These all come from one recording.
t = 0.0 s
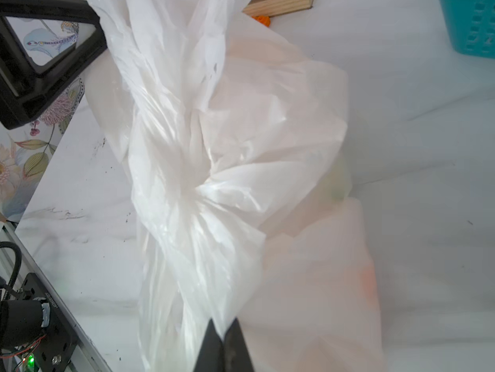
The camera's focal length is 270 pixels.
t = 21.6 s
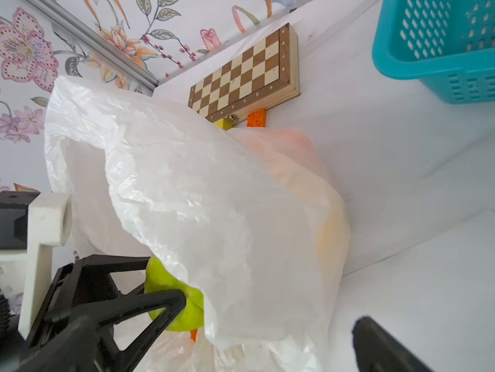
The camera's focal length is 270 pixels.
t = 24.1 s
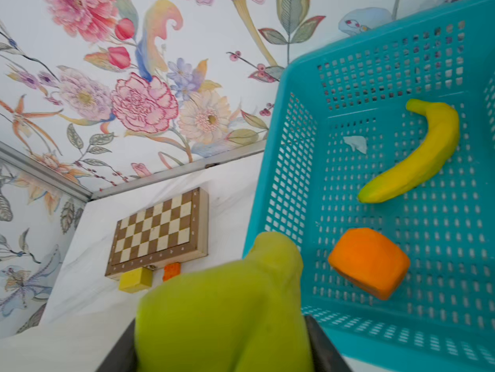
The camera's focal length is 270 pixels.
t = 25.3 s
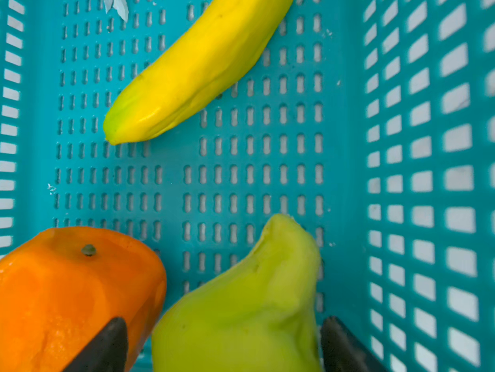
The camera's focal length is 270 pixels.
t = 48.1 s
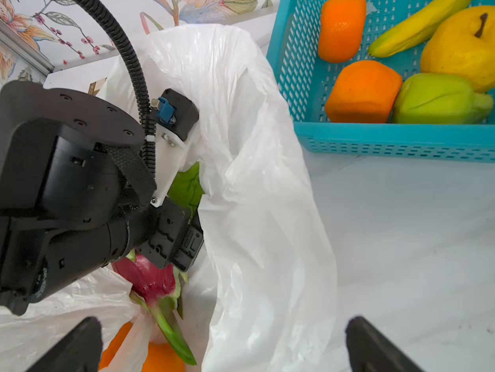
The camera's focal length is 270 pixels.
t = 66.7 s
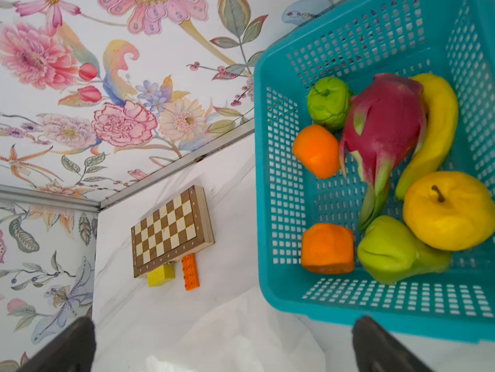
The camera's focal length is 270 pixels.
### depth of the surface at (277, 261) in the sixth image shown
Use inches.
approx. 14.6 inches

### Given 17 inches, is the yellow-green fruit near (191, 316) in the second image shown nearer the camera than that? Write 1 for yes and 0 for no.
1

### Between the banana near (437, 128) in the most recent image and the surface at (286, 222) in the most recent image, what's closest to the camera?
the banana near (437, 128) in the most recent image

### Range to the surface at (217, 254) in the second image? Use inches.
approx. 6.3 inches

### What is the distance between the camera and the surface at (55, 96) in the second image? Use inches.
approx. 7.8 inches

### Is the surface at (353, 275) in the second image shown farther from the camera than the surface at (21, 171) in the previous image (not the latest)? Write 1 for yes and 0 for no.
1

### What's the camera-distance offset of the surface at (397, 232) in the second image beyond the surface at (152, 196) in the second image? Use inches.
approx. 4.8 inches

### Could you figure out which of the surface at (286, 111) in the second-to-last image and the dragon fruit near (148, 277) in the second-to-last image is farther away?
the dragon fruit near (148, 277) in the second-to-last image

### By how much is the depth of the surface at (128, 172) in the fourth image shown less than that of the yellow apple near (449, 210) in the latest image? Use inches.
5.2 inches

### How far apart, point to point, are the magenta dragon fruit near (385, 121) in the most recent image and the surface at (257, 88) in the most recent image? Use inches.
approx. 7.2 inches

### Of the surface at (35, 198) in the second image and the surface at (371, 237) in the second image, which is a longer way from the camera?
the surface at (371, 237) in the second image

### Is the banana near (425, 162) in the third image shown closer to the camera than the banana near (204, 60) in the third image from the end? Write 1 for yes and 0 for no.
0

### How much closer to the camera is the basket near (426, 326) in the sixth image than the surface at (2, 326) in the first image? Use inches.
3.4 inches

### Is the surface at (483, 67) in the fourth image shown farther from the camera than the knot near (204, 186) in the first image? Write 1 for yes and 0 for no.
0

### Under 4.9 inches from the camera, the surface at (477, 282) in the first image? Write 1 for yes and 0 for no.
0

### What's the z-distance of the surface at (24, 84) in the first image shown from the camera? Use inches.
approx. 5.5 inches

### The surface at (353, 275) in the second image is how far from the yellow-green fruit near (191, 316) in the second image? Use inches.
approx. 6.8 inches

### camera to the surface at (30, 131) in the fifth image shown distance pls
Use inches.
approx. 4.3 inches

